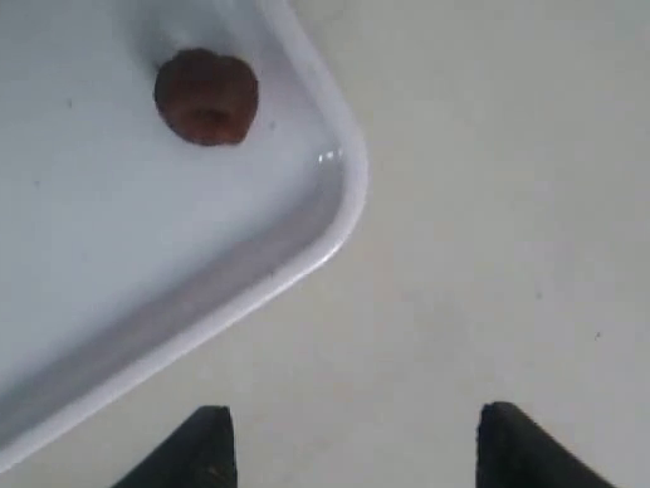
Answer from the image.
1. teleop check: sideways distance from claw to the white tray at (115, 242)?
Left by 7.2 centimeters.
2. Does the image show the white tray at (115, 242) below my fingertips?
No.
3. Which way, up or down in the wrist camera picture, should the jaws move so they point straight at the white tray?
Up.
